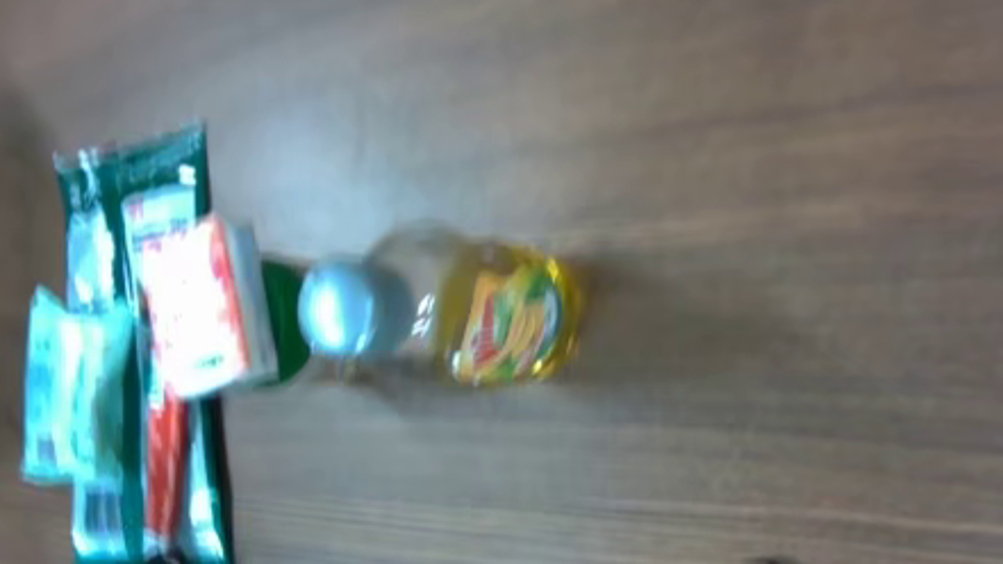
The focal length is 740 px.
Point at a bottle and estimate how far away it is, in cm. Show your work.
Pixel: (449, 308)
Opposite edges: (433, 373), (447, 230)
Apparent span = sqrt((447 - 433)^2 + (373 - 230)^2) = 144 px
Actual span: about 5.3 cm
Distance from the camera = focal length * actual span / apparent span = 740 * 5.3 / 144 = 27.2 cm
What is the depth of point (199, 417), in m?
0.460
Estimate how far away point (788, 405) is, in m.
0.315
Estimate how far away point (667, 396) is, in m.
0.339
